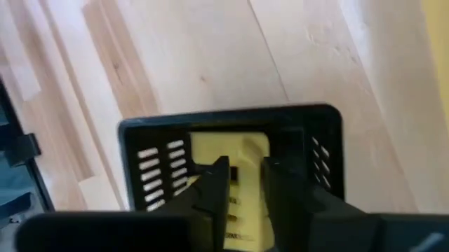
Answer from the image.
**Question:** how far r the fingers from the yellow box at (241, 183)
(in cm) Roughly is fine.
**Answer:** Looks like 1 cm.

